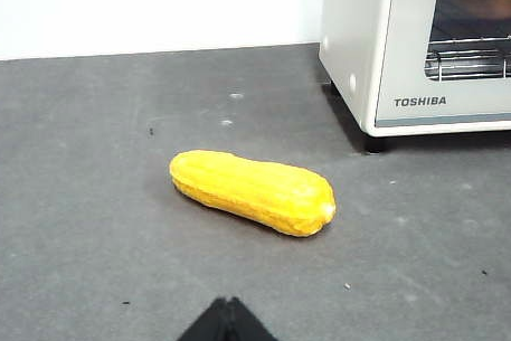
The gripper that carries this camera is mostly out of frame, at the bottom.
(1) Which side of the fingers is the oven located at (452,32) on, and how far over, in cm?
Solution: 16.5 cm to the right
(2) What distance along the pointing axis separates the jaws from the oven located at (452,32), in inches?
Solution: 11.6 in
